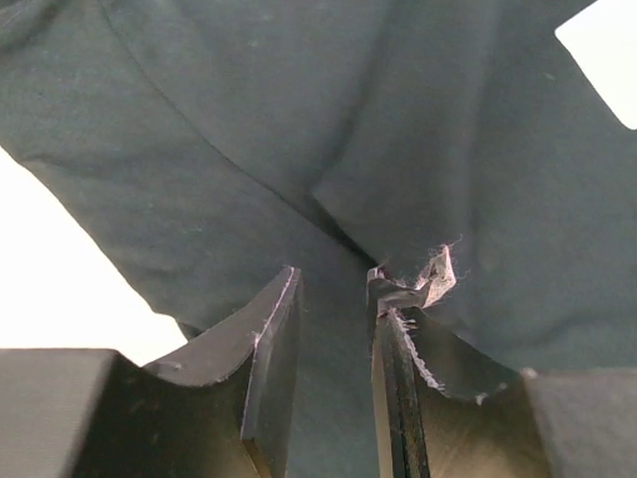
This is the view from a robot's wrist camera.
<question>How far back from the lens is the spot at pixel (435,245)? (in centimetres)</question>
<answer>That's 19.2 cm.</answer>
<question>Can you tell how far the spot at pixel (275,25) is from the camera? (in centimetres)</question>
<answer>That's 20.0 cm.</answer>
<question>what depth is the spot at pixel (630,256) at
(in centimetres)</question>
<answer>18.8 cm or so.</answer>
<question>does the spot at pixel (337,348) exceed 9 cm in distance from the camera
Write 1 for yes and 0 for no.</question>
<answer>1</answer>
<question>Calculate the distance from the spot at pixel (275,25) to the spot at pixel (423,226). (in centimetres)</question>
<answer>I get 10.2 cm.</answer>
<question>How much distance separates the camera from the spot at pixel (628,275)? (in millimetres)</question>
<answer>Depth: 188 mm.</answer>
